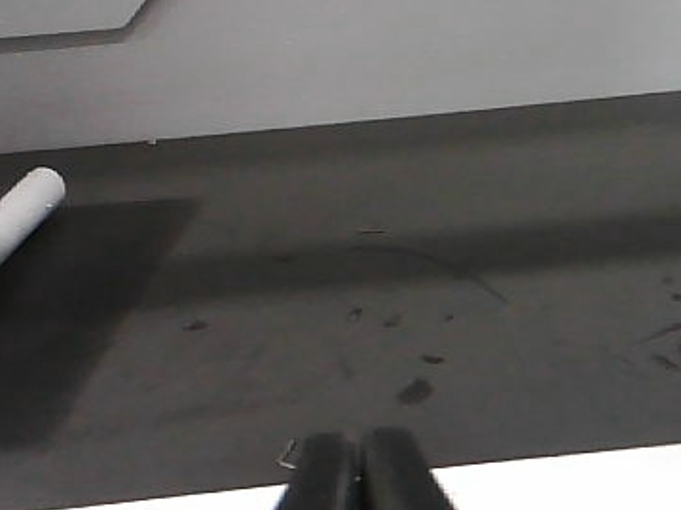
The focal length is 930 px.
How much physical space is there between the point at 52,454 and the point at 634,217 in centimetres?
45.8

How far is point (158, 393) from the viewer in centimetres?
50.9

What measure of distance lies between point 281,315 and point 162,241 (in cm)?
19.1

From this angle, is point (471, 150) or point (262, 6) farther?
point (262, 6)

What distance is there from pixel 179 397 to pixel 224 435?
0.164 ft

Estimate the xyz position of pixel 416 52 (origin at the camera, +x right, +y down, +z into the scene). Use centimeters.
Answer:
(8.5, -22.8, 104.3)

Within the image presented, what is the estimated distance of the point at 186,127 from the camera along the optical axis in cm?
106.5

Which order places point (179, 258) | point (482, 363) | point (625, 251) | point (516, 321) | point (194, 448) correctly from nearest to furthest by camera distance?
point (194, 448), point (482, 363), point (516, 321), point (625, 251), point (179, 258)

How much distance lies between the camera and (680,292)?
0.57m

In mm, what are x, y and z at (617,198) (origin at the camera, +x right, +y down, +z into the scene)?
(225, -46, 751)

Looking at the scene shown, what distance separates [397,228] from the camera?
726 millimetres

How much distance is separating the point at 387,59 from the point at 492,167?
25.3 cm

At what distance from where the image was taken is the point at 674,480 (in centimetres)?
37.3

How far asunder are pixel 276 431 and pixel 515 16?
0.71 m

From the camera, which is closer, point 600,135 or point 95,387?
point 95,387

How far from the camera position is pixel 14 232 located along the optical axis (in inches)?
28.29

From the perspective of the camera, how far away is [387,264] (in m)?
0.66

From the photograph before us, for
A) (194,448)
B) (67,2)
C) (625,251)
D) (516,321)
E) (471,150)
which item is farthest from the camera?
(67,2)

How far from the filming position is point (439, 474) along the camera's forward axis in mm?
384

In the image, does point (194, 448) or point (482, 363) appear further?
point (482, 363)

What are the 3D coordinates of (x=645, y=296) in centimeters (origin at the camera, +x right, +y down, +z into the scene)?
(18.9, 2.6, 57.3)

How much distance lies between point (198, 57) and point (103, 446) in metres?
0.66

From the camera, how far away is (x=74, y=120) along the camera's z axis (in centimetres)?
105.6
